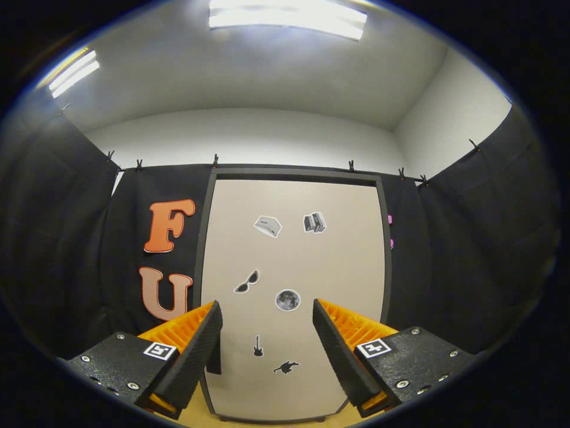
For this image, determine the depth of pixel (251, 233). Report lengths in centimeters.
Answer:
Around 35 cm.
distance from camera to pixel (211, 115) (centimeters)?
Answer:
Around 159 cm.
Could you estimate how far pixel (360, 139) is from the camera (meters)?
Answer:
Around 1.68 m.
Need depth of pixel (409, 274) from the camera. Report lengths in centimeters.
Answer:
Around 89 cm.
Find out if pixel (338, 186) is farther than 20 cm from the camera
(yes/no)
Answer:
Yes.
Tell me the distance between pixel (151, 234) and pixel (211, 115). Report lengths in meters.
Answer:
Around 1.43 m.
